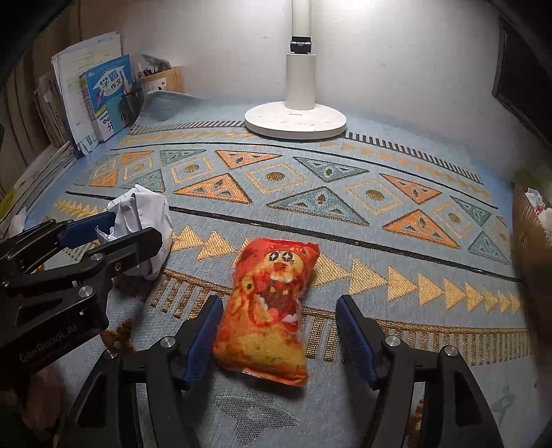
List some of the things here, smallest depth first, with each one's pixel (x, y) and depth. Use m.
red snack packet: [258, 334], 0.090 m
white desk lamp: [299, 117], 0.268 m
cardboard box: [171, 80], 0.294 m

